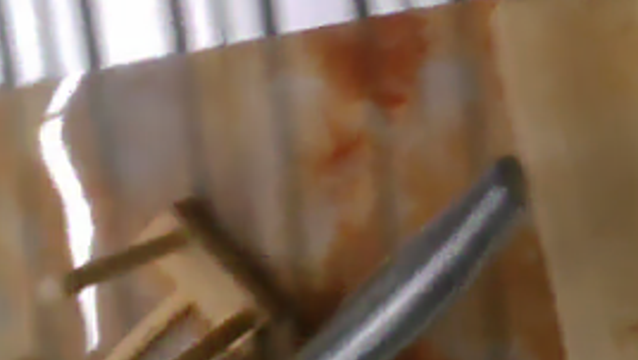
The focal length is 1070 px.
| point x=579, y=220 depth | 40 cm |
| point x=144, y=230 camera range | 47 cm |
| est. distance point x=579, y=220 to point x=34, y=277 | 24 cm |
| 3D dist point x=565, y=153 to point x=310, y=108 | 11 cm |
